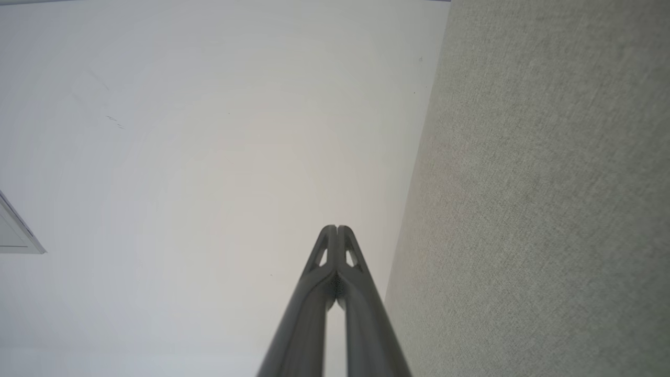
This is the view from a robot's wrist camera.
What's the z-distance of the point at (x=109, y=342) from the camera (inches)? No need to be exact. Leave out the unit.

30

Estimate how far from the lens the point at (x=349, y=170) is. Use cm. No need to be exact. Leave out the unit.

58

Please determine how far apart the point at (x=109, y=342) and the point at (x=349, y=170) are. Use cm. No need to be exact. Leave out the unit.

89

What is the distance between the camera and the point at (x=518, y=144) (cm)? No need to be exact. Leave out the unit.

17

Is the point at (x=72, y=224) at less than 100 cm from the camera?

yep

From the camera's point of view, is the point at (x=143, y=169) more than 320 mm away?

yep

